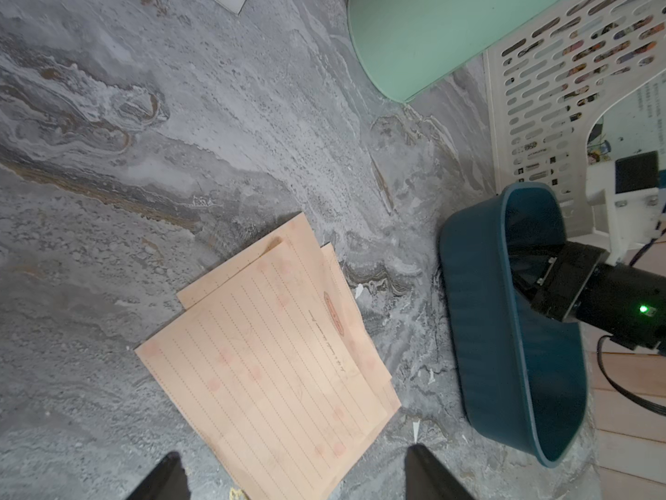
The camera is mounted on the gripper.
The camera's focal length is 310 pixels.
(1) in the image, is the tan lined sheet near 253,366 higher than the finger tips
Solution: yes
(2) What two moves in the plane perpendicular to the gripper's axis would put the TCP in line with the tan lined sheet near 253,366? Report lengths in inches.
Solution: left 1.0 in, down 1.6 in
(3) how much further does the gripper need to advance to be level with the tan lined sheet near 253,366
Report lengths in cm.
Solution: 8.5 cm
